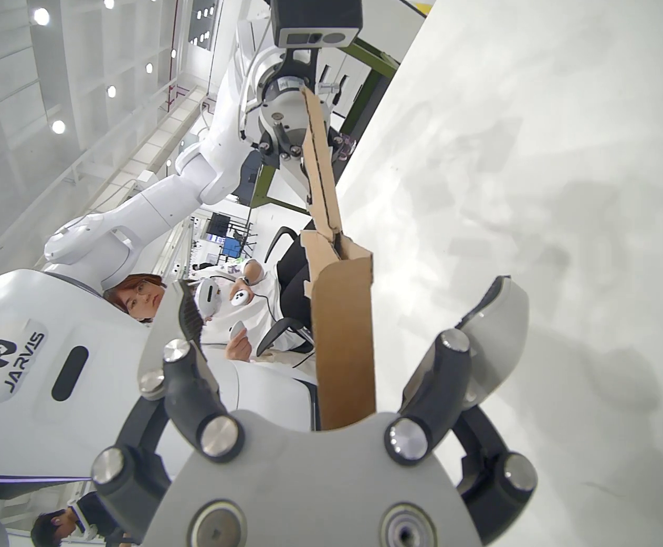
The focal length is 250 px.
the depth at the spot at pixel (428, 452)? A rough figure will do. about 2 inches
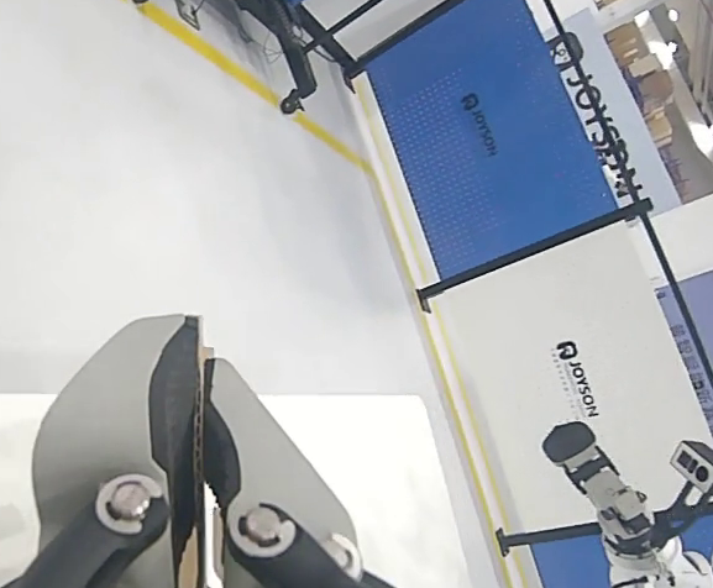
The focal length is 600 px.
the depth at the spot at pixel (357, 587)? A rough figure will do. about 3 inches
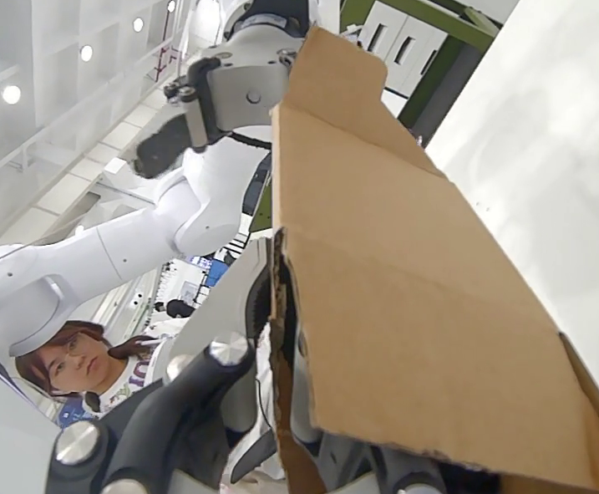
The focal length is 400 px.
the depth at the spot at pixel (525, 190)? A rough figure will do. about 13 inches
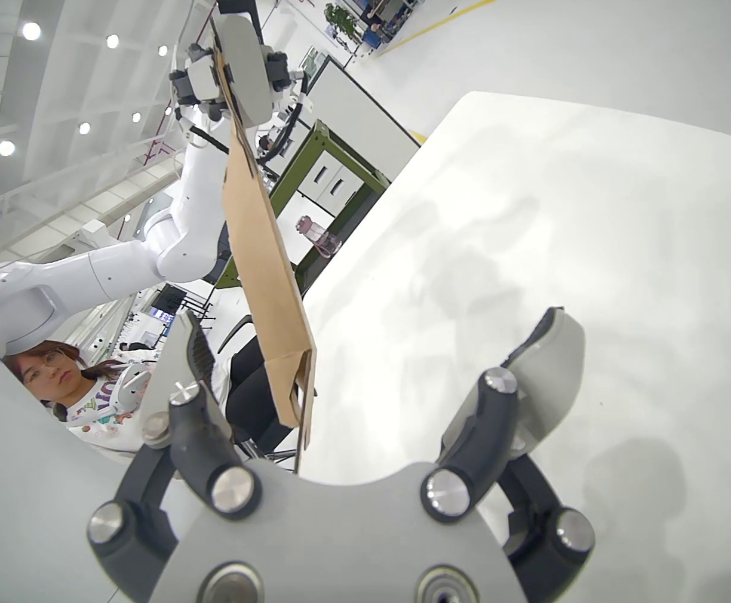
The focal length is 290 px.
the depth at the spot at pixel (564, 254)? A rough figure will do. about 10 inches
